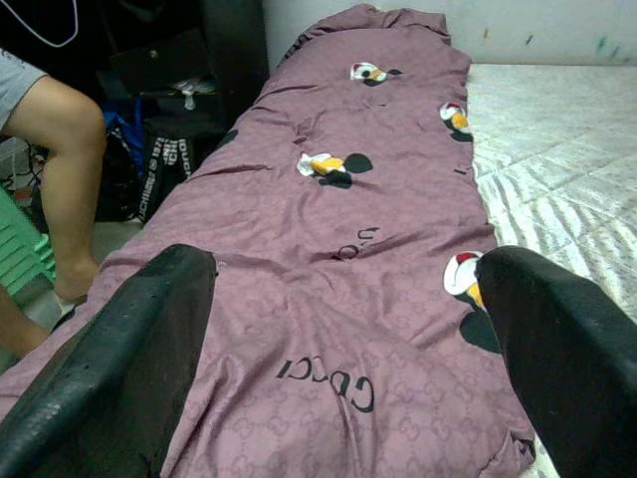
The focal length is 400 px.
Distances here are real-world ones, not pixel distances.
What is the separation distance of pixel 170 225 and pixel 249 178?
0.160 m

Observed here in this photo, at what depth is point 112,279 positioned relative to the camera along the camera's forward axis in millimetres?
499

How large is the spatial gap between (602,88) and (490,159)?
51.6 cm

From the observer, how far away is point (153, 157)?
3.667 feet

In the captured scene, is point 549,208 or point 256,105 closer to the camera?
point 549,208

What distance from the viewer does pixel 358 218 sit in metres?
0.549

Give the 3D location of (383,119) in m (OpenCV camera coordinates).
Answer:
(0.133, -0.224, 0.805)

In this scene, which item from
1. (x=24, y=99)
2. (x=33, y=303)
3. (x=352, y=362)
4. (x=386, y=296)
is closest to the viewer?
(x=352, y=362)

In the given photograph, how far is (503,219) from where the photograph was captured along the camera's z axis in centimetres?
57.6

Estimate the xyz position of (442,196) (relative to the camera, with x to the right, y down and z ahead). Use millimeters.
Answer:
(179, -52, 579)

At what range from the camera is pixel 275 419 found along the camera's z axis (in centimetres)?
27.9

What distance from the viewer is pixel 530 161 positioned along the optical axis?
0.707m

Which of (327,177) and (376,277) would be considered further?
(327,177)

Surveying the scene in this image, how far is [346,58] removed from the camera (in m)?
1.049

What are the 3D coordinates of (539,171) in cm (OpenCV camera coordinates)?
(37.3, -10.3, 67.7)

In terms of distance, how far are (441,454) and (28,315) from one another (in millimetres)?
1050

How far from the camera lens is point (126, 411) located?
0.197 ft

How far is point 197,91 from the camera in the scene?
109.9cm

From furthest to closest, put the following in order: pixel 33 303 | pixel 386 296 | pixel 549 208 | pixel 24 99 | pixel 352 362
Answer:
pixel 33 303 → pixel 24 99 → pixel 549 208 → pixel 386 296 → pixel 352 362

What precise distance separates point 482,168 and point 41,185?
913mm

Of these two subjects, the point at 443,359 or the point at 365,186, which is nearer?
the point at 443,359

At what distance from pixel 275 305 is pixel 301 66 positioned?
788mm

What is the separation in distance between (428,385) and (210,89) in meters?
0.992
